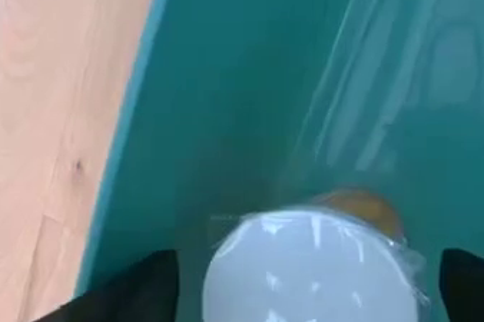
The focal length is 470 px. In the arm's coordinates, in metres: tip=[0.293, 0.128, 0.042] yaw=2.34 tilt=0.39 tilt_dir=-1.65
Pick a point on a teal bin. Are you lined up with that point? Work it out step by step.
Teal bin: pixel (468, 72)
Where the gripper would land: (312, 272)
Gap right in the image ≈ 0.039 m
Gap up in the image ≈ 0.053 m
Image right, in the arm's axes = (cos(yaw), sin(yaw)) = (cos(2.34), sin(2.34)) = (-0.696, 0.718)
Image up, in the arm's axes = (-sin(yaw), cos(yaw)) = (-0.718, -0.696)
Move = gap right × image right + gap up × image up = 0.039 × (-0.696, 0.718) + 0.053 × (-0.718, -0.696) = (-0.065, -0.009) m
Goal = tip + move = (0.293, 0.128) + (-0.065, -0.009) = (0.228, 0.119) m
Length of the move = √((-0.065)² + (-0.009)²) = 0.066 m
Lined up (within 0.02 m)? 0.066 ≥ 0.02, so no
